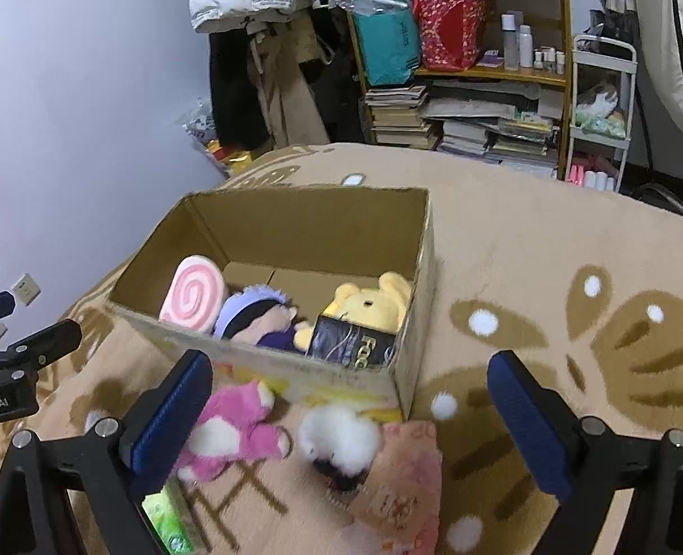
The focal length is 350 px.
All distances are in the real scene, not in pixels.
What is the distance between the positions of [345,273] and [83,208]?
1121 mm

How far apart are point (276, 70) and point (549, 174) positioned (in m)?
0.980

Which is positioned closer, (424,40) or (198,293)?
(198,293)

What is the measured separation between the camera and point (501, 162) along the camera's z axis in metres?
1.028

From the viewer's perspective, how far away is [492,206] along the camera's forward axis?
1.317 ft

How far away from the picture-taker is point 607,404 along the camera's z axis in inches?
7.92

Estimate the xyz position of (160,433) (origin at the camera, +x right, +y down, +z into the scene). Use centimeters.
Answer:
(-4.5, 4.0, 7.3)

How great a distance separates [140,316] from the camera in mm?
229

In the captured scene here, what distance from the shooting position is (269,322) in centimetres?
28.6

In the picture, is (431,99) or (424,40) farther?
(431,99)

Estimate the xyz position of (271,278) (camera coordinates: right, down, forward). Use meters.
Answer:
(-0.076, 0.002, 0.375)

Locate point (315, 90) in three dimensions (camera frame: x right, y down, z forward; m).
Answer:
(-0.095, -0.659, 1.107)

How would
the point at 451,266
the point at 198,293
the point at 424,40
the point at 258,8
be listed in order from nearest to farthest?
the point at 198,293 → the point at 451,266 → the point at 258,8 → the point at 424,40

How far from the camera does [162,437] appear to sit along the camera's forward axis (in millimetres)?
73

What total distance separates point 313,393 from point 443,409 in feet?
0.328

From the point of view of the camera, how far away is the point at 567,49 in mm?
641

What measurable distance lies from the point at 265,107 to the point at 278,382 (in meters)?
1.123

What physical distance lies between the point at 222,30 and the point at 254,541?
1.098m

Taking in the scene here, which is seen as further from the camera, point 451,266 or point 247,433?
point 451,266

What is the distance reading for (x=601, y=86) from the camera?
0.731m

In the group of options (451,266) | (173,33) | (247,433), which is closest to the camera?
(247,433)

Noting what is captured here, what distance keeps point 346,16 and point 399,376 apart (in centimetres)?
121.1

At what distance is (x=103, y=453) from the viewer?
0.188 ft
